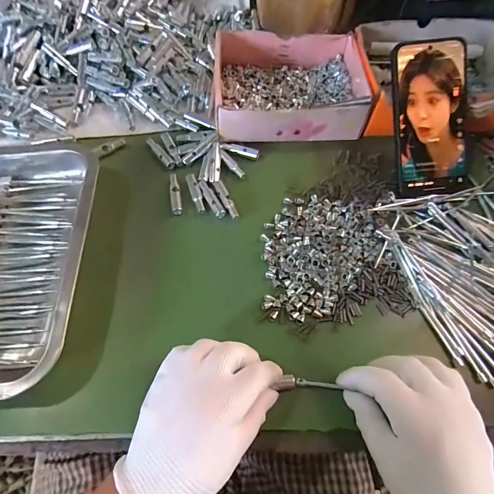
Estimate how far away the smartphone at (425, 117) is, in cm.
35.6
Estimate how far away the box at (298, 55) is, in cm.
41.4
